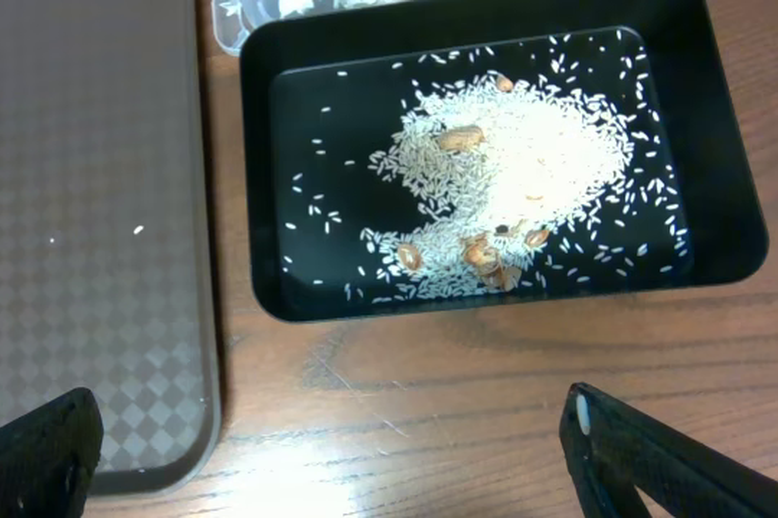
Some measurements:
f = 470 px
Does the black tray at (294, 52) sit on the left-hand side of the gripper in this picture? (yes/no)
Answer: yes
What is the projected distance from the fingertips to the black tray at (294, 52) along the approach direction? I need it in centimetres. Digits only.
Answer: 26.5
